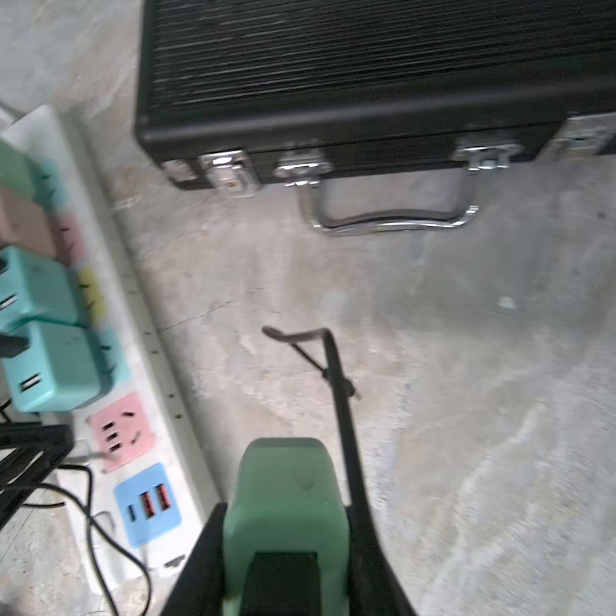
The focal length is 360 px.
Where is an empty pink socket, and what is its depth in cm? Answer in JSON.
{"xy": [120, 428], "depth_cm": 21.5}
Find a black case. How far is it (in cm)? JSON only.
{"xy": [427, 72], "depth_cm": 18.6}
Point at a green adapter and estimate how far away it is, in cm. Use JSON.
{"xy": [283, 481], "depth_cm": 8.3}
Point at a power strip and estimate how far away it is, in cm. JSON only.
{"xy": [120, 268], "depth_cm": 24.2}
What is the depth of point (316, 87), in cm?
19.4
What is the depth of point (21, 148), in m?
0.255
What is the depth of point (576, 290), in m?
0.218
